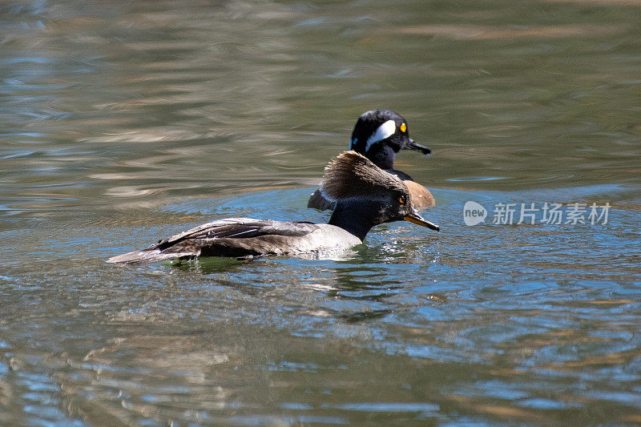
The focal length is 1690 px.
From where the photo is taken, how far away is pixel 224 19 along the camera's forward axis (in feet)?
125

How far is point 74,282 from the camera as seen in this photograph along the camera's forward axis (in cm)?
1170

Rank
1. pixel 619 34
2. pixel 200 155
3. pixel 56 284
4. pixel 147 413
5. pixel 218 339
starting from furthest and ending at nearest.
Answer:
pixel 619 34
pixel 200 155
pixel 56 284
pixel 218 339
pixel 147 413

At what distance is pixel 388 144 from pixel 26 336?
9818 millimetres

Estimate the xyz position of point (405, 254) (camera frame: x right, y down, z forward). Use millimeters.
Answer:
(668, 323, 13344)

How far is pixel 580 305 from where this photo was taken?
395 inches

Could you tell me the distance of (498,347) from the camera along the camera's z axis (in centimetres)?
891

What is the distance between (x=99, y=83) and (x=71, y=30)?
283 inches

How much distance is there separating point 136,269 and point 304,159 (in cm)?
1038

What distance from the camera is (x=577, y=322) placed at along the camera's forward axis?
9492mm

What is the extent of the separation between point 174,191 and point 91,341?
10181 millimetres

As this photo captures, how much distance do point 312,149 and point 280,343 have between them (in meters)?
14.1

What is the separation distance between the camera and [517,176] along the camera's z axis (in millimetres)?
20047

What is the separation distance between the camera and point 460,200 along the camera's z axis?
18.0m

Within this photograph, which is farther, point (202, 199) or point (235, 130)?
point (235, 130)

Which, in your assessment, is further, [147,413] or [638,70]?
[638,70]

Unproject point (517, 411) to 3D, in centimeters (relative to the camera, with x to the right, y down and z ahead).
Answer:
(88, 88, 754)

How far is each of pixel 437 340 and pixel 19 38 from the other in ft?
90.7

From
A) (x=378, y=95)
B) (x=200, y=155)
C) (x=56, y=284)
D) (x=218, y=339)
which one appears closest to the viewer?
(x=218, y=339)

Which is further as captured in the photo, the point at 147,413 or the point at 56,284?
the point at 56,284

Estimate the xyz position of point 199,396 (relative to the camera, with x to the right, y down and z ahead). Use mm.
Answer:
(-576, 876, 8062)

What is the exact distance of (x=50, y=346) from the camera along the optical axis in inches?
369

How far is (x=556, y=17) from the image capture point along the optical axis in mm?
34562
